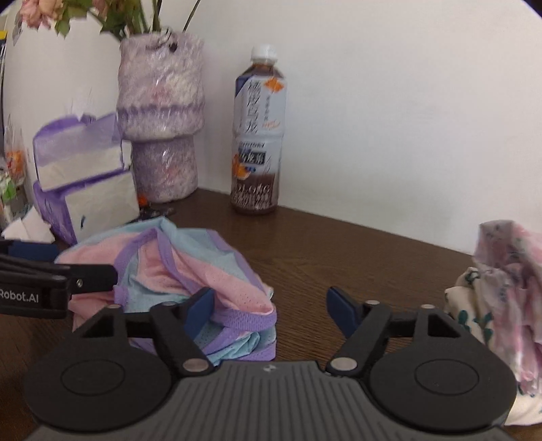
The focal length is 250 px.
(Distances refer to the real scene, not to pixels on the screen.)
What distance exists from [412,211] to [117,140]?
0.373 metres

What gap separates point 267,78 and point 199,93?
4.55 inches

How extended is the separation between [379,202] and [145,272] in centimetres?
29.4

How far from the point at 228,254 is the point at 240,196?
13.3 centimetres

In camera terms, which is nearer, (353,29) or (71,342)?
(71,342)

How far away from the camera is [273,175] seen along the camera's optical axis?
31.3 cm

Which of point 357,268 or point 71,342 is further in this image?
point 357,268

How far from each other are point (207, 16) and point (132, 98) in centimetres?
19.1

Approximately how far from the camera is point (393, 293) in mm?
210

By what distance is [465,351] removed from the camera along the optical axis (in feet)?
0.160

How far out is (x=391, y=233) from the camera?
12.24 inches

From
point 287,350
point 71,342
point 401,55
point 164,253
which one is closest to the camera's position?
point 71,342

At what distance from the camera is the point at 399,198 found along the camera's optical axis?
308mm

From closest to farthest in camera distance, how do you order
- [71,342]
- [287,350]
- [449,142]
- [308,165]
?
1. [71,342]
2. [287,350]
3. [449,142]
4. [308,165]

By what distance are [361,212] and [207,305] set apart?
27.6cm

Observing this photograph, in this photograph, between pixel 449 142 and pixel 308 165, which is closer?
pixel 449 142

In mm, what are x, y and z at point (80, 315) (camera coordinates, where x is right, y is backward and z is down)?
(-131, -129, 59)

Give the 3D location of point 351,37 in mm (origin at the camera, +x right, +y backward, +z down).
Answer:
(100, -239, -242)

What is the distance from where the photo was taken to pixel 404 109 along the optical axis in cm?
25.6

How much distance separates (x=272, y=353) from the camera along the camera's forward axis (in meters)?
0.151

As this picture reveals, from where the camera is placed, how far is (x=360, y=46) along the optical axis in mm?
241

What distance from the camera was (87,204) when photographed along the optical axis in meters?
0.216

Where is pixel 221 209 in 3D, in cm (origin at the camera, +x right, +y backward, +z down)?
(-6.9, -33.8, -2.8)
